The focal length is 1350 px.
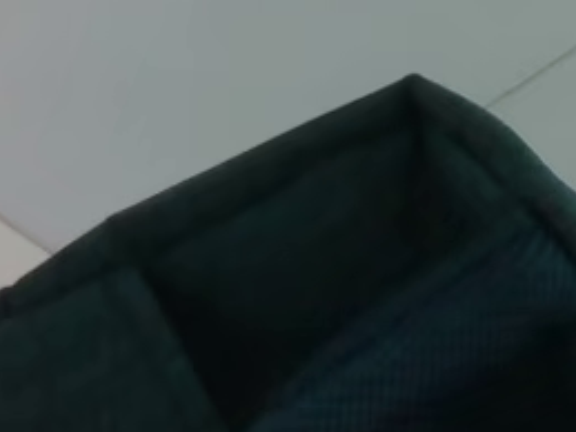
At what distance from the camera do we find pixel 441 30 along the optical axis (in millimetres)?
605

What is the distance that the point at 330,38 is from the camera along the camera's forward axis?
57.5cm

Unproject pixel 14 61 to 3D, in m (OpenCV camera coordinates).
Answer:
(-0.100, -0.057, 0.510)

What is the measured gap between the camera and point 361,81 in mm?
611

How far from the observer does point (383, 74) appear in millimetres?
614

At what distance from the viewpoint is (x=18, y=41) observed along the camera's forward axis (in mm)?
502

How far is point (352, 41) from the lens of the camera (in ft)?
1.914

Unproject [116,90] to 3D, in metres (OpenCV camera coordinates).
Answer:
(-0.068, -0.050, 0.546)

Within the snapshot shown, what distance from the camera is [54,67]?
20.53 inches

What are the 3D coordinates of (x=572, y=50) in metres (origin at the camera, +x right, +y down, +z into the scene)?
(0.142, -0.083, 0.667)

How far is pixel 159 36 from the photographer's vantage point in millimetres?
531

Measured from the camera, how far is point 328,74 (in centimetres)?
59.5
